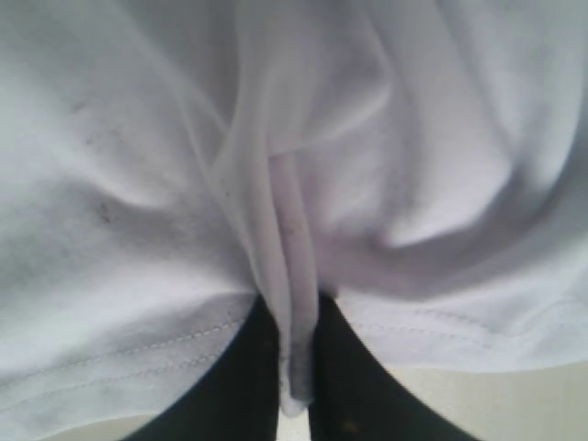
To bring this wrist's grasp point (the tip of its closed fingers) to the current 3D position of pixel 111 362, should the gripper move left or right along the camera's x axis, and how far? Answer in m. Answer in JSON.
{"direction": "left", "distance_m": 0.048}

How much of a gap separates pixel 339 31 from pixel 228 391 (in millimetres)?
73

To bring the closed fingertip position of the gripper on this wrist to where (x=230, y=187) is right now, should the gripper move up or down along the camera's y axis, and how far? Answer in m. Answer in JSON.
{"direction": "up", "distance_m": 0.035}

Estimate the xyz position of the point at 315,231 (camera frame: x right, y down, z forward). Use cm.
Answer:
(0.6, 0.7, 11.2)

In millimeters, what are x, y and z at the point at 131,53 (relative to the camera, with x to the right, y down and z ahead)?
(-34, -31, 95)

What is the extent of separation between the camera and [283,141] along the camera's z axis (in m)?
0.103

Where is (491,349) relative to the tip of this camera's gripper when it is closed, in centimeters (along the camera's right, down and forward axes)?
(5.9, 1.1, 1.3)

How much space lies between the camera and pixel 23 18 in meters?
0.089

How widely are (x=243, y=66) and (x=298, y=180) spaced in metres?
0.028

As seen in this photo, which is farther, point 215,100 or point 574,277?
point 574,277

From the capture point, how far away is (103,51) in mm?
94

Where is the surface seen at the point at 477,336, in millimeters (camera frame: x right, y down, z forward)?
(53, 38, 131)

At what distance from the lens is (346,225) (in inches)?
4.46

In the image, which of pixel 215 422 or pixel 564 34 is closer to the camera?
pixel 215 422

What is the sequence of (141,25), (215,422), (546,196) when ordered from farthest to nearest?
(546,196), (141,25), (215,422)

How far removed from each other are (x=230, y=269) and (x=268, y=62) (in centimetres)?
5.0

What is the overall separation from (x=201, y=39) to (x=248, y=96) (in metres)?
0.015

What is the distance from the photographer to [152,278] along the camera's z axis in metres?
0.113

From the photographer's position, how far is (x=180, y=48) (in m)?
0.095

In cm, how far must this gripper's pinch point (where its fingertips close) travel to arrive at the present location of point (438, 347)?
4.6

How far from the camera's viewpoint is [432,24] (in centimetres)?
9.7

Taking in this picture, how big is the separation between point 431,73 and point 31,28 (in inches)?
3.27

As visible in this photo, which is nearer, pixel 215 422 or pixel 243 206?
pixel 215 422

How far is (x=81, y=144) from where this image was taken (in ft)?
0.331

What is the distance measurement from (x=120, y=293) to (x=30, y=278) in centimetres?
2.1

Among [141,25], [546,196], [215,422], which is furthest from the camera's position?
[546,196]

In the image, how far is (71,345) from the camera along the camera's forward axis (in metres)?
0.119
